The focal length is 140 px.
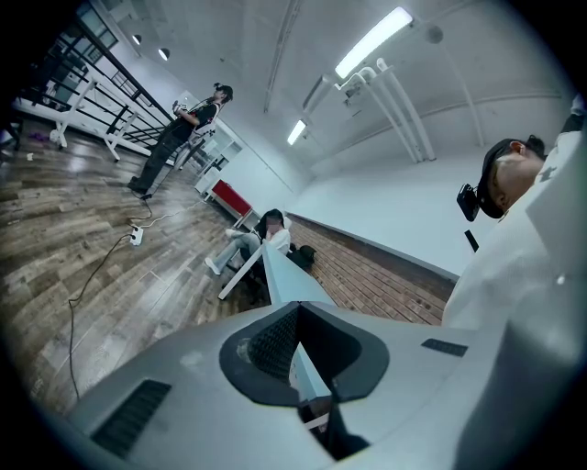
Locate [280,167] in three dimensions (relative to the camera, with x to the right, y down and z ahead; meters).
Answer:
(-0.590, -2.305, 4.466)

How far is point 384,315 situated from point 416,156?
1.924 m

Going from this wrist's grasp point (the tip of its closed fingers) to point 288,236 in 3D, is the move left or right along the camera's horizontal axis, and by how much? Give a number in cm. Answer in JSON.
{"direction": "left", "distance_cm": 11.3}

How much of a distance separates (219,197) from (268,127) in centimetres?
290.9

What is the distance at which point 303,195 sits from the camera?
4376mm

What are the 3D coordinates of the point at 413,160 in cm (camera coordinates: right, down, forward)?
(155.6, -100.5, 141.2)

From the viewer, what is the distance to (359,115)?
5.996 feet

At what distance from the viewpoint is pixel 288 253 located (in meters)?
2.175

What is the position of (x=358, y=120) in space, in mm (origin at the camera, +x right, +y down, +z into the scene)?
(1079, -2032, 1944)

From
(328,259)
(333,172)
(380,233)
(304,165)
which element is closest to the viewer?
(380,233)

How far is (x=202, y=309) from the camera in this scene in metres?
0.965

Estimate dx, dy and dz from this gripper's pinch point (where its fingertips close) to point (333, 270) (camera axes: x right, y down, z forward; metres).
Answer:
(0.412, 0.363, 1.458)

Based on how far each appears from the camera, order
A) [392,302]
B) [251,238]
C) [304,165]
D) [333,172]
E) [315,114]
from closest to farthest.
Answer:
1. [392,302]
2. [251,238]
3. [315,114]
4. [333,172]
5. [304,165]

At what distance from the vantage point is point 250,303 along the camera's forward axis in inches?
62.18

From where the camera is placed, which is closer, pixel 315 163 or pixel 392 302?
pixel 392 302

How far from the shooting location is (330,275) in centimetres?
153.4

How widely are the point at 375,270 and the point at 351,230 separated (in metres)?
0.559

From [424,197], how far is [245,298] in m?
2.271

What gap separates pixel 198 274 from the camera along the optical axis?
1288 mm

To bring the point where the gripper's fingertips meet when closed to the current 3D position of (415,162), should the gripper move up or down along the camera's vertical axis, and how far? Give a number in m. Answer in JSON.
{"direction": "up", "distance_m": 1.031}

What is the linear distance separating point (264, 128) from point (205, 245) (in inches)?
170.53

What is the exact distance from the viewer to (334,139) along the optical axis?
276.7 centimetres

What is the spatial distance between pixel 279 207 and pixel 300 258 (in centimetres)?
311.1

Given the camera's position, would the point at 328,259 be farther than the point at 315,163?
No

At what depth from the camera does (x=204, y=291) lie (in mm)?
1166

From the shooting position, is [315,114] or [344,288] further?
[315,114]

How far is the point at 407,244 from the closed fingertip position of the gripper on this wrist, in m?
1.206
